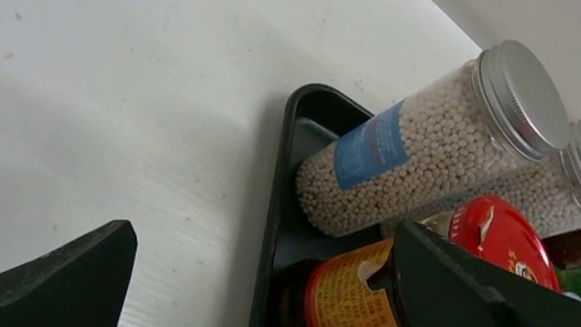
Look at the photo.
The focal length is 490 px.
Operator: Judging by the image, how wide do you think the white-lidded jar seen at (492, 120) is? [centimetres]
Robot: 5.4 cm.
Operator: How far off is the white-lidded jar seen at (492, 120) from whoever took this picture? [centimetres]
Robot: 21.5 cm.
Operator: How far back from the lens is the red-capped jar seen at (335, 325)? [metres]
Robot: 0.219 m.
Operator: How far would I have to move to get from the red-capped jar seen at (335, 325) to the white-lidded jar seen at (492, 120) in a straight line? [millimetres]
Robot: 115 mm.
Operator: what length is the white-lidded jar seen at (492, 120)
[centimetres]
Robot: 15.3 cm.
